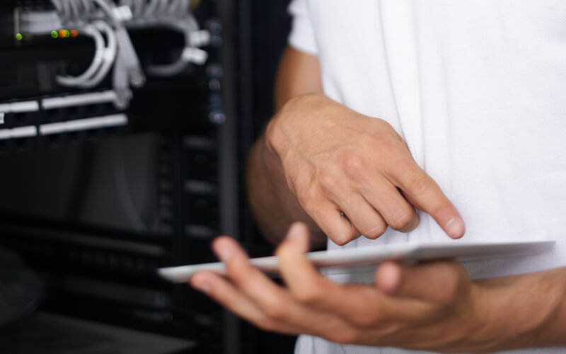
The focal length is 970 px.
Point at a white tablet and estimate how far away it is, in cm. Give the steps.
Pixel: (379, 255)
Opposite edges: (158, 272), (552, 243)
Span in the image = sqrt((552 - 158)**2 + (272 - 243)**2) = 395 px
Physical span ~ 24.5 cm
Distance = focal length * physical span / span in the image = 970 * 24.5 / 395 = 60.2 cm
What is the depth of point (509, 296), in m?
0.70
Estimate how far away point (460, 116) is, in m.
0.84
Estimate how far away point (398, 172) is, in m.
0.77
